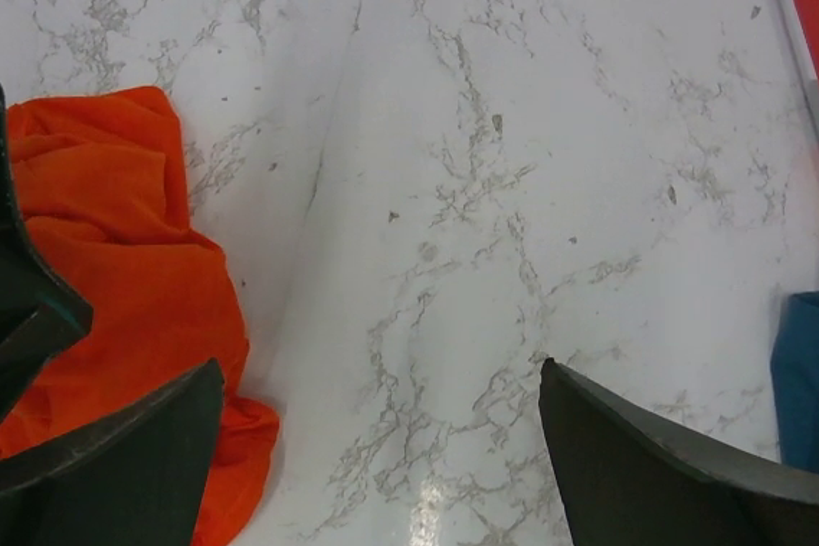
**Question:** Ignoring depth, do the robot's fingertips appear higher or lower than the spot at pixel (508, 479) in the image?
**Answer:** Higher.

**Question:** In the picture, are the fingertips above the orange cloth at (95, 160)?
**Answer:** No.

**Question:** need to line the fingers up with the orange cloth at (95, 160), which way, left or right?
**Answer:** Left.

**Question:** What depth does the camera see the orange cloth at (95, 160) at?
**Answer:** About 0.270 meters.

